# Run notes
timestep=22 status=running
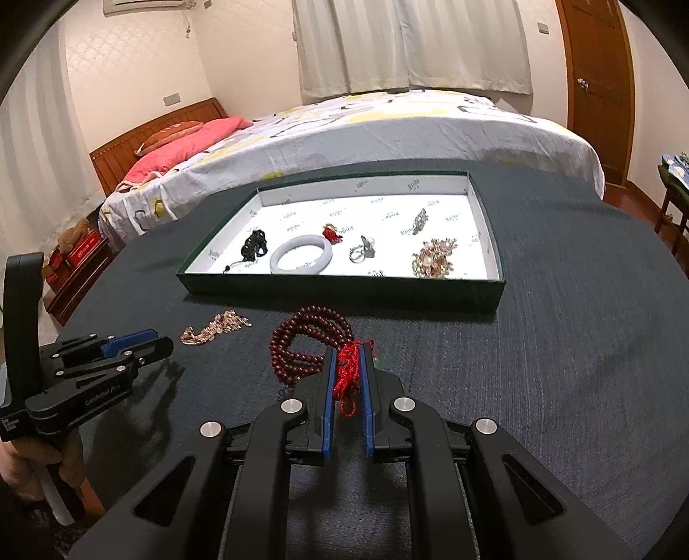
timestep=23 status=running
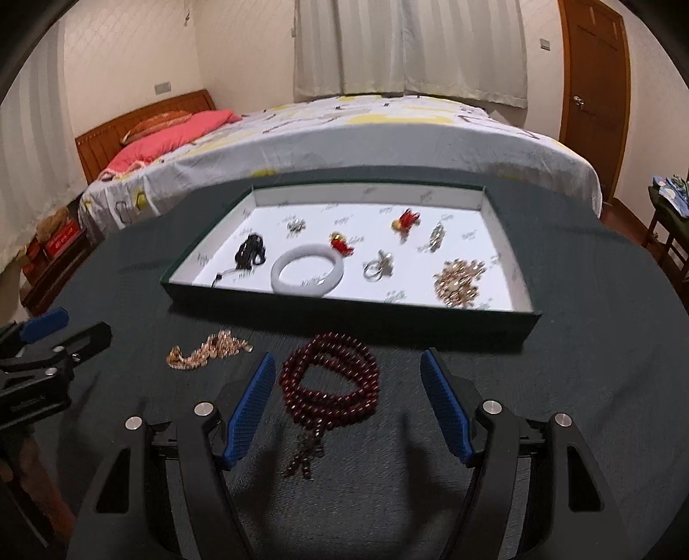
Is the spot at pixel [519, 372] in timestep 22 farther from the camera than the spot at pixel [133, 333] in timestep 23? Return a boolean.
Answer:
False
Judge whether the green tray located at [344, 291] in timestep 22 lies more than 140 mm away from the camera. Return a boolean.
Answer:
True
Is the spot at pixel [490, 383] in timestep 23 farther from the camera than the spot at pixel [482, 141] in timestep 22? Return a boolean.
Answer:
False
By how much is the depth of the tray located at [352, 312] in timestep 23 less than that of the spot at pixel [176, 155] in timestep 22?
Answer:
829 mm
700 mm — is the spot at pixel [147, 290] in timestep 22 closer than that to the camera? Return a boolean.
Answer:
True
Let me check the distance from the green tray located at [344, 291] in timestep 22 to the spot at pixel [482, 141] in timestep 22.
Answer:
490 mm
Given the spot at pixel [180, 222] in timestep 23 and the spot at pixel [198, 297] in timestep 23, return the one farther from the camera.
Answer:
The spot at pixel [180, 222] in timestep 23
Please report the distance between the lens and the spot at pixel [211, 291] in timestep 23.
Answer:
197 mm
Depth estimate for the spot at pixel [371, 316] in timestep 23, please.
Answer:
174 mm
